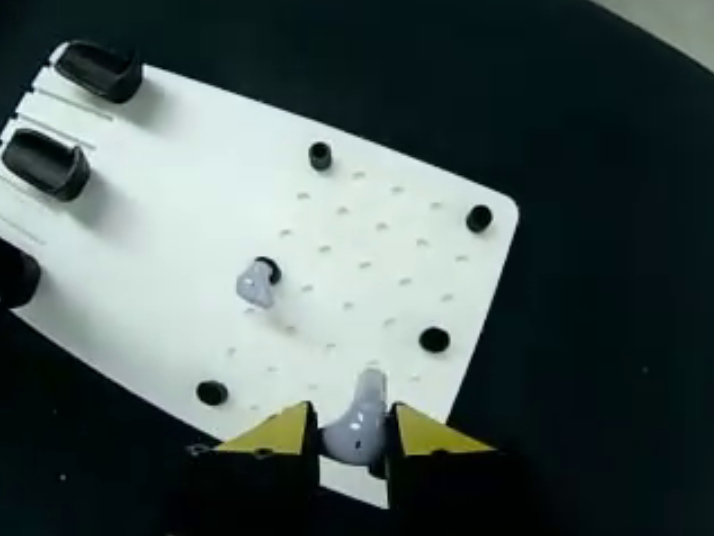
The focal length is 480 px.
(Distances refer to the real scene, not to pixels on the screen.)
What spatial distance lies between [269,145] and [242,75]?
0.174 ft

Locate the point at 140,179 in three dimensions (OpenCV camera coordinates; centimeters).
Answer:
(-11.1, -4.4, 22.4)

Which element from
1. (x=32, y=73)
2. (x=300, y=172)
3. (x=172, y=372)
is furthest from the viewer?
(x=32, y=73)

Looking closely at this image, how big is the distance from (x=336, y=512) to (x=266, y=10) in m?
0.279

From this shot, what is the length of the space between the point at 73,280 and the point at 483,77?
24.8 cm

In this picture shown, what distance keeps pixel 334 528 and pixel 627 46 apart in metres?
0.336

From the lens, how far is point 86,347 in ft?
0.677

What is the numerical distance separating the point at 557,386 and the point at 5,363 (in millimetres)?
293

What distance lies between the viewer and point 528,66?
0.250 metres

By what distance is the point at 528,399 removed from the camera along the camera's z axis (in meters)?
0.212

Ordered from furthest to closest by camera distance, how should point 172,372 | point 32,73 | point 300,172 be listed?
point 32,73
point 300,172
point 172,372

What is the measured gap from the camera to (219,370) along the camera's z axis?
206 millimetres

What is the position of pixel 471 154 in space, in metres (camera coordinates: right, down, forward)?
(0.060, -0.059, 0.237)

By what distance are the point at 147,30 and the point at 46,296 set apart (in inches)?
6.83

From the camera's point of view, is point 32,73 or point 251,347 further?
point 32,73

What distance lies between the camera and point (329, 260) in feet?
0.712

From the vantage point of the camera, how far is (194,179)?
0.224m

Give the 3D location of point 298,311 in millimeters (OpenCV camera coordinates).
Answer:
(-26, 20, 212)

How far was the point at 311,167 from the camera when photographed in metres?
0.226

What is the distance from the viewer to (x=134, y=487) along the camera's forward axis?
20.0 centimetres

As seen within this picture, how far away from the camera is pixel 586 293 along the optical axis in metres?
0.223

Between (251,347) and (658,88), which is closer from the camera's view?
(251,347)

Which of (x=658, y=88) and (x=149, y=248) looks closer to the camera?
(x=149, y=248)
